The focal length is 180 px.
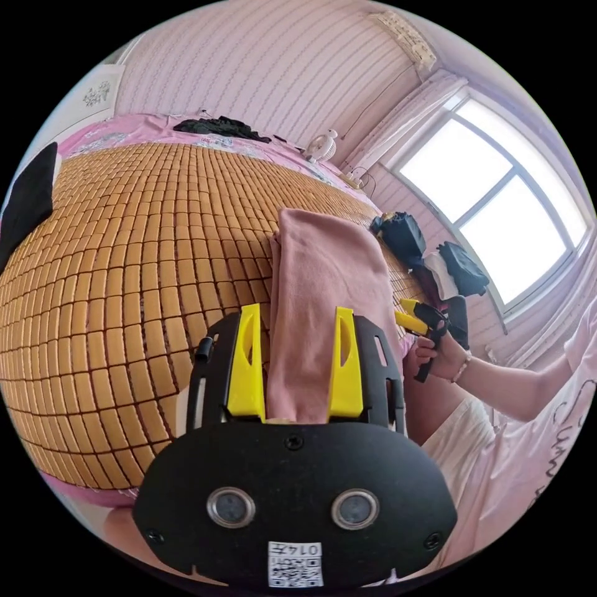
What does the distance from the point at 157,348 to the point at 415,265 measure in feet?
3.800

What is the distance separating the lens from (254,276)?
0.327 meters

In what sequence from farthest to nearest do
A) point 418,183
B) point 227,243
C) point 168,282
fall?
point 418,183, point 227,243, point 168,282

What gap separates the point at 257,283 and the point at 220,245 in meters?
0.107

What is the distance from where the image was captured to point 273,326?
0.277 m

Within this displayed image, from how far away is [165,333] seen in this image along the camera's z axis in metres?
0.194

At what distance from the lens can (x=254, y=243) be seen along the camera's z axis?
0.368m

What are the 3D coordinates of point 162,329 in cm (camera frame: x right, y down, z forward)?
(-18.7, 3.3, 19.4)

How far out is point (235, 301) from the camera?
10.95 inches

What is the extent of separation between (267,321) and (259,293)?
56mm

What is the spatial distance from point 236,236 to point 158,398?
0.334 metres

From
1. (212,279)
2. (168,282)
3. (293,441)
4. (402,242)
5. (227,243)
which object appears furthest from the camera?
(402,242)

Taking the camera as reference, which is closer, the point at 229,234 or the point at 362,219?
the point at 229,234

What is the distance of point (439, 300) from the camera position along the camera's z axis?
0.827 meters

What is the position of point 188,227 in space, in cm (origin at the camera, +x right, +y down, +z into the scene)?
(-22.9, -15.9, 29.7)

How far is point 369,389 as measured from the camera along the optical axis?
2.67 inches

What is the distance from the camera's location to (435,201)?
1.784m

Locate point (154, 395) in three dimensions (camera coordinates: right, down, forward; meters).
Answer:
(-0.177, 0.110, 0.151)

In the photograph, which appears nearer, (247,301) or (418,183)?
(247,301)

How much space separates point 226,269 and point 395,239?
964 mm

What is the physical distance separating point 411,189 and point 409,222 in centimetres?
173.3

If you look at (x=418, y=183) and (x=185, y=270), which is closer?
(x=185, y=270)

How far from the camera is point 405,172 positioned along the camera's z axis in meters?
1.951
